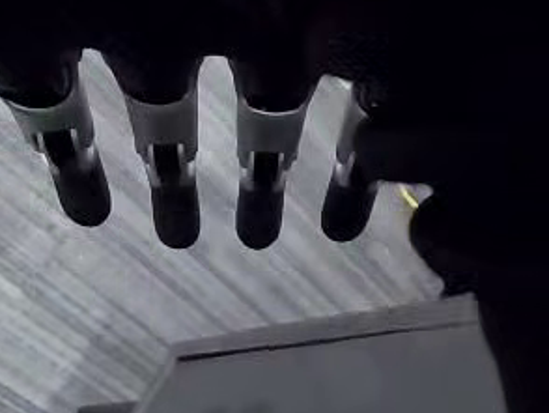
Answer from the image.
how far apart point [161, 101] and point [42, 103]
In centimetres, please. About 2.5 centimetres apart.
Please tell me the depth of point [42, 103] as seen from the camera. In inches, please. Maybe 5.0 inches.
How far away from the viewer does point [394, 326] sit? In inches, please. It's roughly 9.6 inches from the lens.
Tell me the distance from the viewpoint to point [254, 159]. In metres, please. It's about 0.163 metres away.
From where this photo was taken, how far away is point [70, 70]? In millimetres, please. It's 119 millimetres away.
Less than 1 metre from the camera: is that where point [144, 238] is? Yes
